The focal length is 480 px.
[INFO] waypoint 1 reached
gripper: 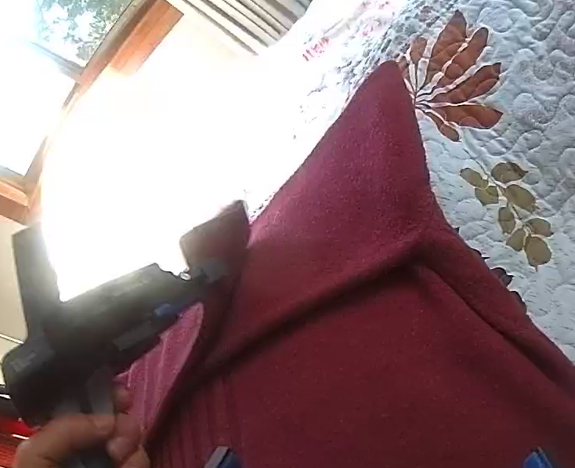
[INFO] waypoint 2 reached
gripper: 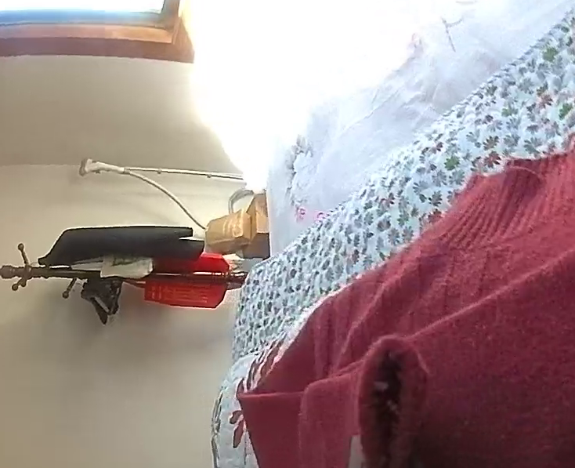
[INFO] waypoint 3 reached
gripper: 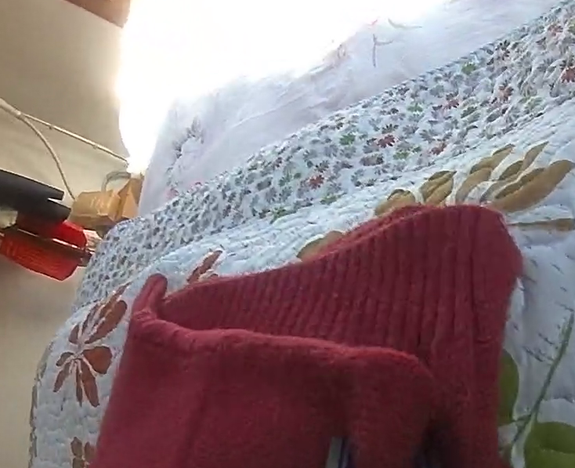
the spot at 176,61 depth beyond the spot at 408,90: 179.8 centimeters
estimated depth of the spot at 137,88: 247.0 centimeters
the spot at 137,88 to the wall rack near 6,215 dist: 93.6 centimeters
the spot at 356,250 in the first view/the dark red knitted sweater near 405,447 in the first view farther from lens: the spot at 356,250 in the first view
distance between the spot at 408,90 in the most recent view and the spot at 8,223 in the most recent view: 225.9 centimeters
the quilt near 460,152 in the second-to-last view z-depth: 34.7 centimeters
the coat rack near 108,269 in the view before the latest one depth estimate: 234.2 centimeters
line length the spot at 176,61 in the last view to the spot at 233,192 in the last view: 199.3 centimeters
